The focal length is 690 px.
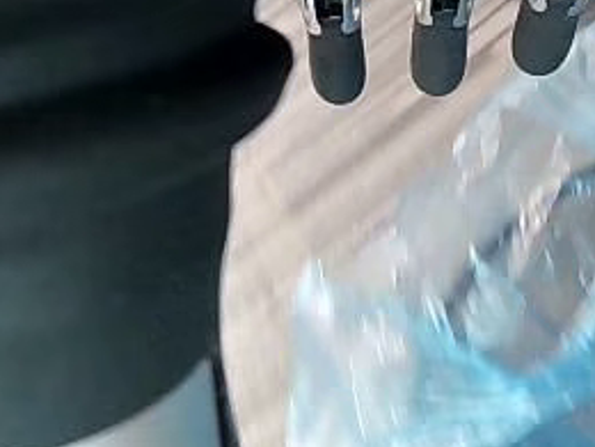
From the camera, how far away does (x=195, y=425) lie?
0.242ft

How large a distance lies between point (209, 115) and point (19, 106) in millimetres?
13

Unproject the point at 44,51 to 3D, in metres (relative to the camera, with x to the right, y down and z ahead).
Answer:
(-0.017, -0.012, 0.048)

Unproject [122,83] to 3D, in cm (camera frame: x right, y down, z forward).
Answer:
(-1.3, -1.0, 5.2)

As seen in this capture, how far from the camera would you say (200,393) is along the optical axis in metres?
0.07

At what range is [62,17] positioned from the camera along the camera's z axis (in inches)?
1.85

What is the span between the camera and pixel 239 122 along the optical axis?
0.06m

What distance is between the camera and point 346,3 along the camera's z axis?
0.15m

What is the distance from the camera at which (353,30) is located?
16.6cm

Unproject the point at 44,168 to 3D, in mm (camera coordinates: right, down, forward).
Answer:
(-17, -4, 52)

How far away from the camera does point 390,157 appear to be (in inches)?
26.53

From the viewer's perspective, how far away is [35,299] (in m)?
0.06

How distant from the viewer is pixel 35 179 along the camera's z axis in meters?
0.05
